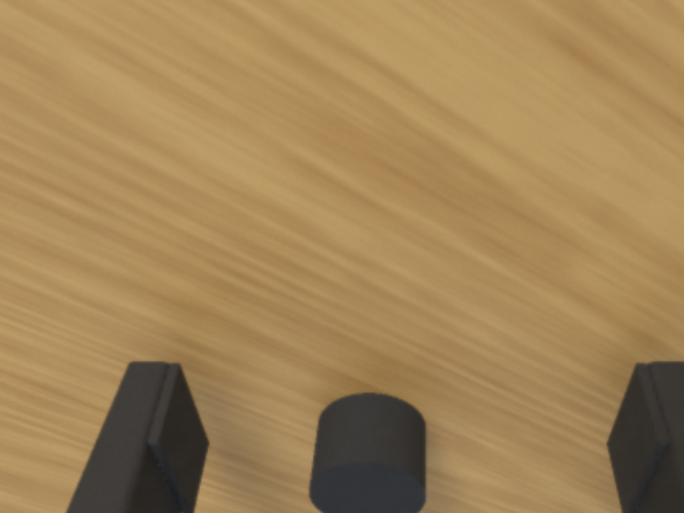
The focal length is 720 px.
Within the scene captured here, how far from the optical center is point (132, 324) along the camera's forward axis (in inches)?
4.98

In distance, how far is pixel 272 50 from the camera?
9.2 centimetres

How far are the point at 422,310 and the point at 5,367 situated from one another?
0.257ft

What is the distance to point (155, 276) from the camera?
0.119m

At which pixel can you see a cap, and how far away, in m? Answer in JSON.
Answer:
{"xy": [370, 461], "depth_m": 0.121}

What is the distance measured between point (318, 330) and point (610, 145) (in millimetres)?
56

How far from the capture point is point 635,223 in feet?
0.340

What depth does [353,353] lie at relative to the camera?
0.416ft

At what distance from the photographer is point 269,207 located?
0.354ft

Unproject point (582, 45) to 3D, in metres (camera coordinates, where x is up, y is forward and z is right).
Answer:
(0.026, 0.088, 0.030)

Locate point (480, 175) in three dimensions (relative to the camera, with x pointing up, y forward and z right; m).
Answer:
(0.011, 0.101, 0.020)

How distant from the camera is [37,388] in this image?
14.0cm

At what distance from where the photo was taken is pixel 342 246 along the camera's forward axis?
0.111 meters
